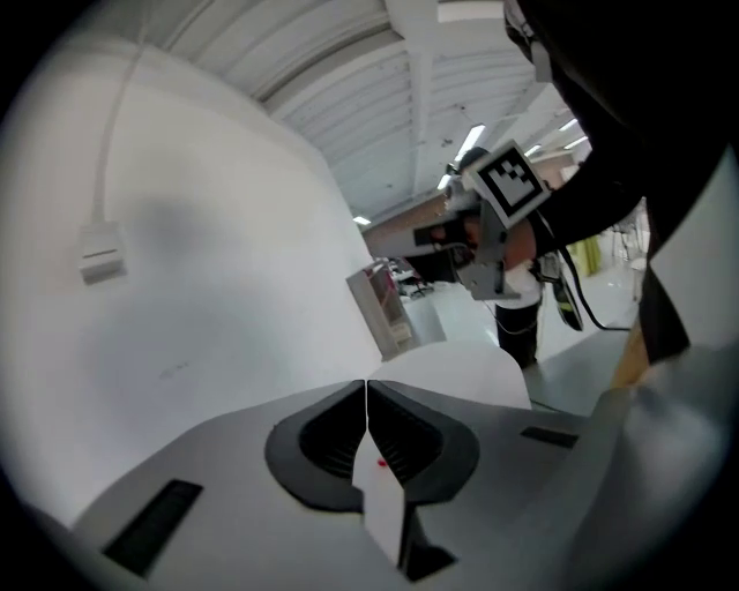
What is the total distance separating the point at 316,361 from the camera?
596 mm

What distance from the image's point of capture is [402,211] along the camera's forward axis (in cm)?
573.9

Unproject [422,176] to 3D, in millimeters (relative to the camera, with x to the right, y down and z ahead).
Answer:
(1459, -3091, 3836)

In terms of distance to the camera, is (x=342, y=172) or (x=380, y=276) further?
(x=342, y=172)

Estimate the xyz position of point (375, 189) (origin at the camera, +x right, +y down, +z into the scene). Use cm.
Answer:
(25.6, -254.6, 378.0)

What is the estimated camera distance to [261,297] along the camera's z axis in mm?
475

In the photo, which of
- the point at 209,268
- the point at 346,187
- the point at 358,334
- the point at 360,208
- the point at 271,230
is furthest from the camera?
the point at 360,208

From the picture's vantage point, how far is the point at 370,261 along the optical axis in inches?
73.79

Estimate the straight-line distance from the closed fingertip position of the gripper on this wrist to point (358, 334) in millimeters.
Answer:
892

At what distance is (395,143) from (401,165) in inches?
37.35

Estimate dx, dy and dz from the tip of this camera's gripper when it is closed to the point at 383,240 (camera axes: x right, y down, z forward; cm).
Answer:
(1.3, -11.5, 7.8)

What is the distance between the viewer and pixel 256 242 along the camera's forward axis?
519 mm

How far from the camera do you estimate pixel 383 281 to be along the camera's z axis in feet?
5.133

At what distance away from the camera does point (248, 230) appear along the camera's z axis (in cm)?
49.7

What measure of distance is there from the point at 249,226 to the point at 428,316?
1.470 metres

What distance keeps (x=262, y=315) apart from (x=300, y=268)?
0.994 feet

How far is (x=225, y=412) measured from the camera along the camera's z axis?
26.5 cm

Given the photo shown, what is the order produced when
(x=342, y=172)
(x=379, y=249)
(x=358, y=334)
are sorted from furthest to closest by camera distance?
(x=342, y=172), (x=358, y=334), (x=379, y=249)

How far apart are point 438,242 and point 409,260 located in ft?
0.150

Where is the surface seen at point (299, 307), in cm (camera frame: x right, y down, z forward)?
(-24.2, 4.2, 62.0)

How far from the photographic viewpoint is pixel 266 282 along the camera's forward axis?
0.511m

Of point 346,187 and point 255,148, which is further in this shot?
point 346,187

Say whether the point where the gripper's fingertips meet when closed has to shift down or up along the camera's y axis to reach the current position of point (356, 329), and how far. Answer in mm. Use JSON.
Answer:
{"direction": "down", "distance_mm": 138}

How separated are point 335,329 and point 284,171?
37.02 inches

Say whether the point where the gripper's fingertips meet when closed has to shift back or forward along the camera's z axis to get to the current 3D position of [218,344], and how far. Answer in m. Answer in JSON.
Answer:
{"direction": "forward", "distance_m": 0.205}

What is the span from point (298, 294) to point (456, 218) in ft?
1.963

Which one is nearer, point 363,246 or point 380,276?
point 380,276
